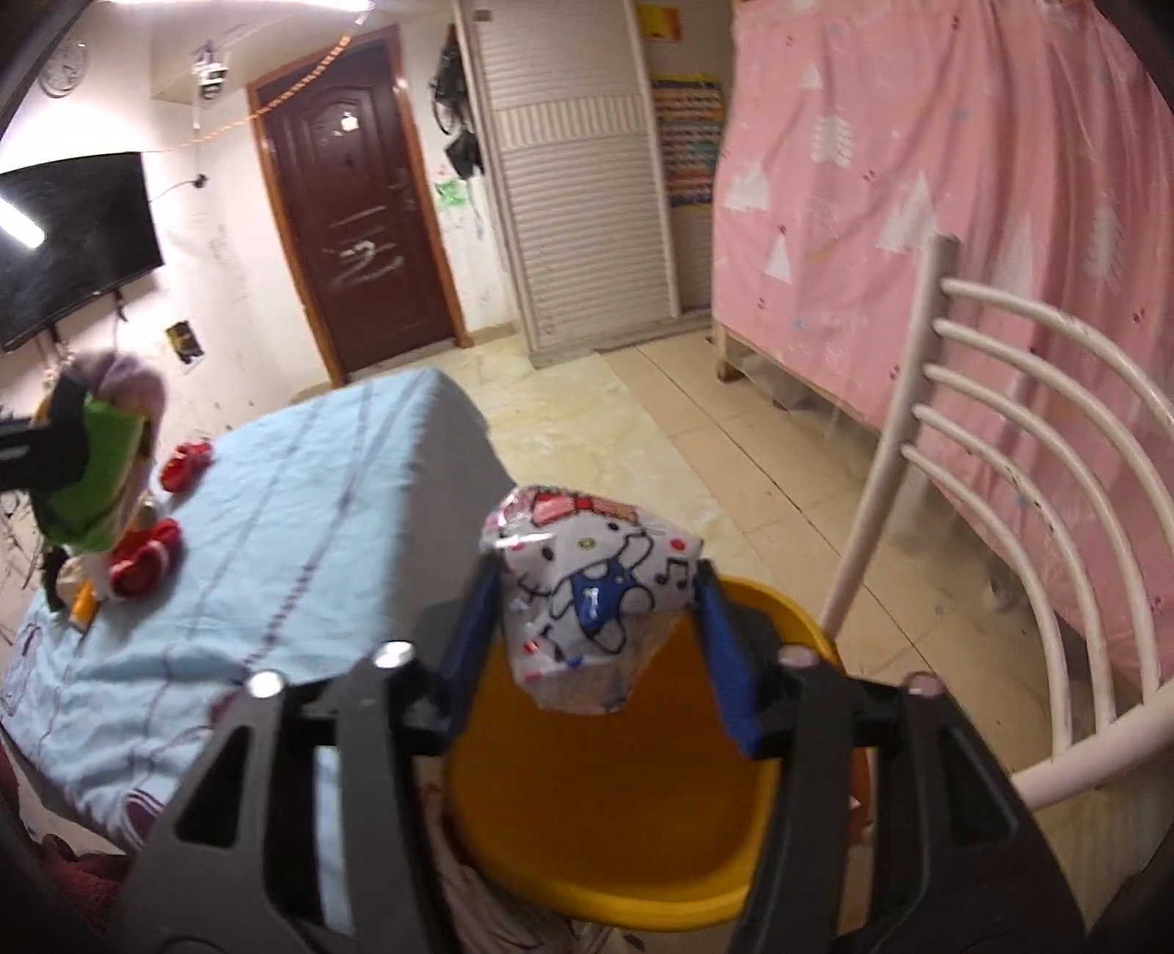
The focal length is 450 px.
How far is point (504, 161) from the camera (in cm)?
151.1
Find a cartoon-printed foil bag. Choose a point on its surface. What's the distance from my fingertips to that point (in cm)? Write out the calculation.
Where the fingertips would meet: at (598, 587), depth ≈ 12.9 cm
Cartoon-printed foil bag: at (596, 577), depth ≈ 10.0 cm
Ahead = object depth - fingertip depth = 10.0 - 12.9 = -2.9 cm
Right of the fingertips ≈ -0.1 cm
Down from the fingertips ≈ -1.1 cm
Straight-line distance = √(ahead² + right² + down²) = √((-2.9)² + (-0.1)² + (-1.1)²) = 3.1 cm
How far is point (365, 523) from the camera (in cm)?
21.1
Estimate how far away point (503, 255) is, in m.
1.789
